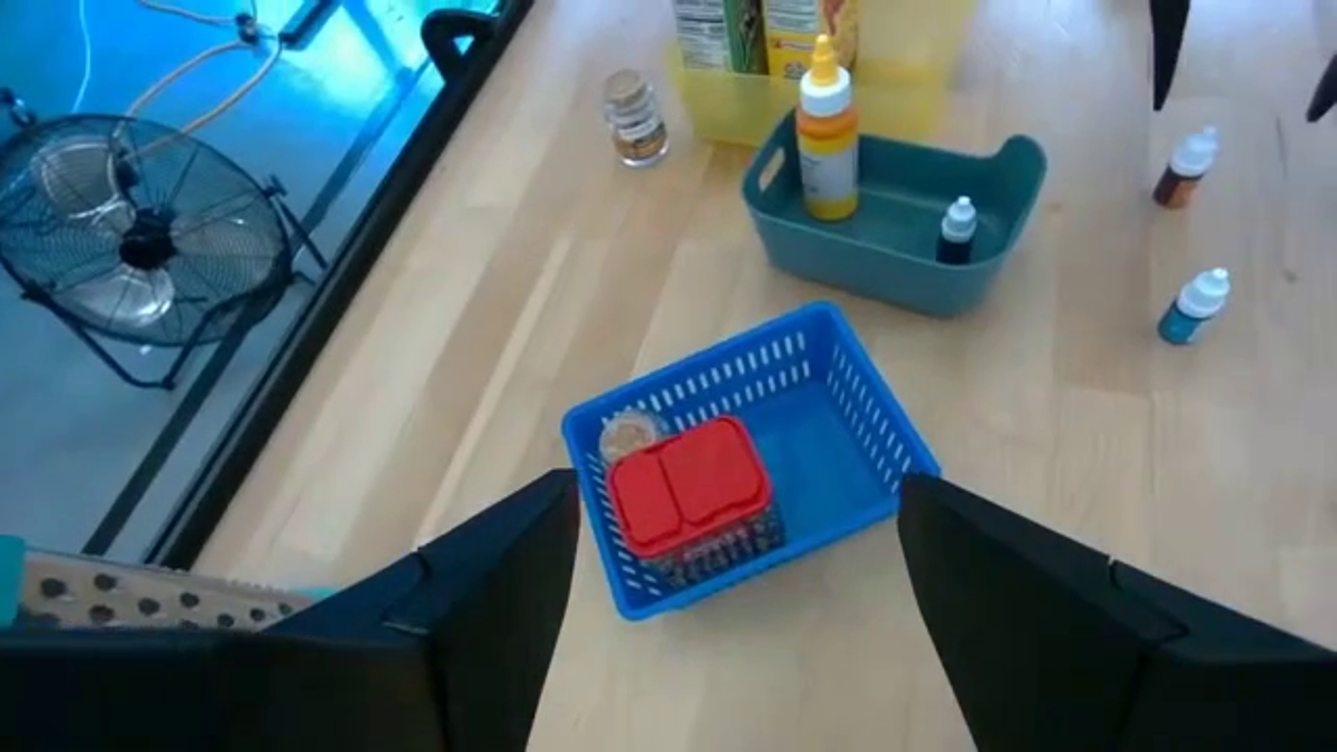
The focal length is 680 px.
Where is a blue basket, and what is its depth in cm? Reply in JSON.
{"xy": [786, 377], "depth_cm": 37.6}
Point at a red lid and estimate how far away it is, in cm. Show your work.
Position in the image: (690, 483)
Edges: (619, 517), (758, 457)
Size in pixels = √((758 - 619)² + (517 - 457)²) = 151 px
Actual size ≈ 6.3 cm
Depth = focal length · actual size / size in pixels = 680 · 6.3 / 151 = 28.4 cm
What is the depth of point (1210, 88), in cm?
43.1
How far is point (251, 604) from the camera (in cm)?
30.2
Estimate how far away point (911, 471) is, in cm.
31.0
